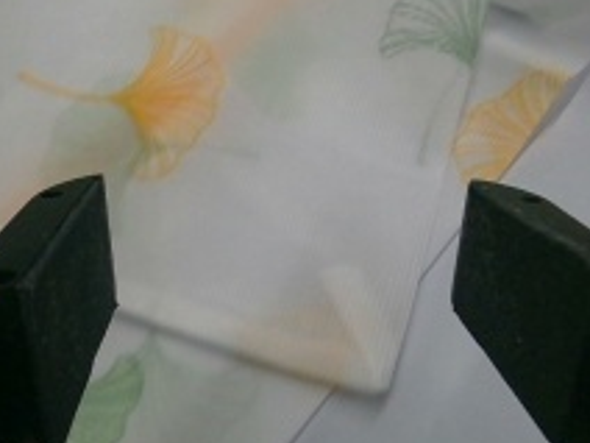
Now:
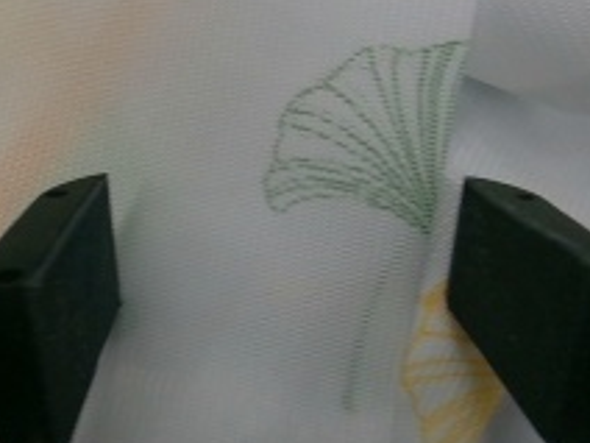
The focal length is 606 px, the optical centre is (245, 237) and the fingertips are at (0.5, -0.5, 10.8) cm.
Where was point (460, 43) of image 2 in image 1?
out of view
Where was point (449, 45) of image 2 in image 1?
out of view
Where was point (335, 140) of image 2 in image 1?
[422, 19]
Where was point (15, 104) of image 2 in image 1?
[236, 3]
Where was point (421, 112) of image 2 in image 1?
[473, 4]
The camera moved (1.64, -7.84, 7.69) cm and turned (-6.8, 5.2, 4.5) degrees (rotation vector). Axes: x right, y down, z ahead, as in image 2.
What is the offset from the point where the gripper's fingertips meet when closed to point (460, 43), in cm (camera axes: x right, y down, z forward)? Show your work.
In image 1: out of view, so can't triangulate
Estimated depth ≈ 11.3 cm
Right of the camera = (x − centre x) × depth ÷ focal length = (460 − 245) × 11.3 ÷ 606 = 4.0 cm
Down from the camera = (y − centre y) × depth ÷ focal length = (43 − 237) × 11.3 ÷ 606 = -3.6 cm
Offset = (right, down, depth) − fingertips = (4.0, -3.6, 11.3) − (0.5, -0.5, 10.8) = (3.5, -3.1, 0.5) cm
Between the fingers? no
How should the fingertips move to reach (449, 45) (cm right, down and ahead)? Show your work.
In image 1: out of view, so can't triangulate
Estimated depth ≈ 11.3 cm
Right of the camera = (x − centre x) × depth ÷ focal length = (449 − 245) × 11.3 ÷ 606 = 3.8 cm
Down from the camera = (y − centre y) × depth ÷ focal length = (45 − 237) × 11.3 ÷ 606 = -3.6 cm
Offset = (right, down, depth) − fingertips = (3.8, -3.6, 11.3) − (0.5, -0.5, 10.8) = (3.3, -3.1, 0.5) cm
Between the fingers? no
